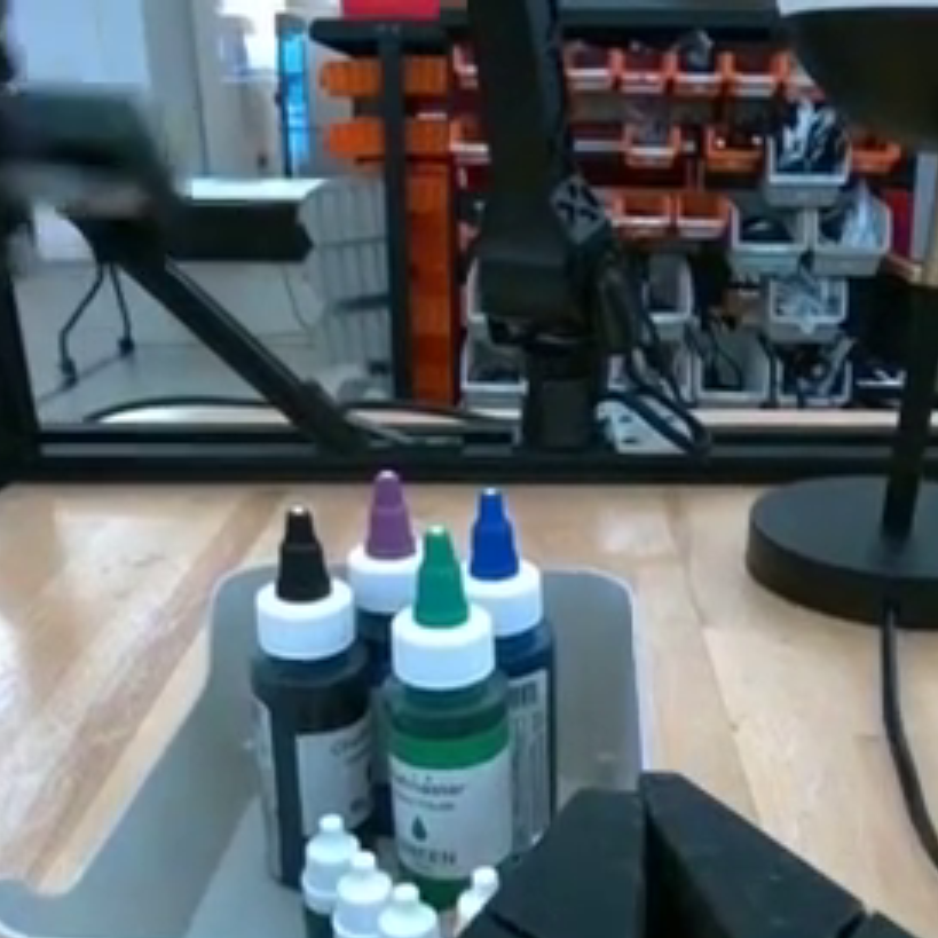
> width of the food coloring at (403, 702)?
Around 34 millimetres, I'd say.
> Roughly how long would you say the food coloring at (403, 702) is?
Roughly 99 millimetres at its longest.
